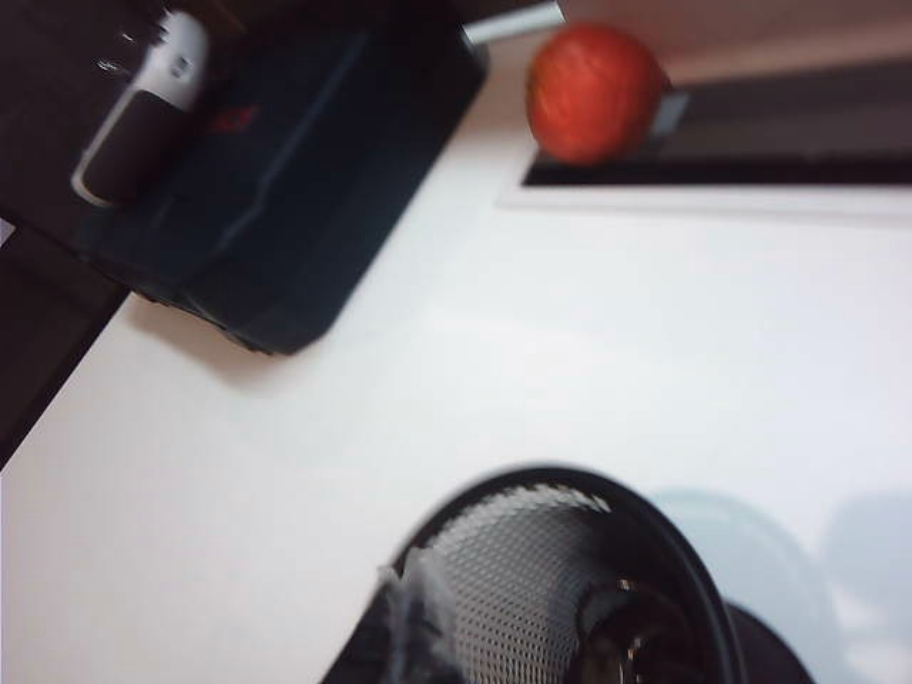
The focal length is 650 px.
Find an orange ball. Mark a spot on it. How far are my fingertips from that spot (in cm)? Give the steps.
Where the fingertips would meet: pixel (403, 592), depth ≈ 9.6 cm
Orange ball: pixel (596, 81), depth ≈ 32.8 cm
Ahead = object depth − fingertip depth = 32.8 − 9.6 = 23.2 cm
Right of the fingertips ≈ 7.6 cm
Down from the fingertips ≈ -16.7 cm
Distance = √(ahead² + right² + down²) = √(23.2² + 7.6² + (-16.7)²) = 29.6 cm
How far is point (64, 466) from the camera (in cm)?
59.9
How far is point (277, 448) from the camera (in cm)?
40.6
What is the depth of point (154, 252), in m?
0.45
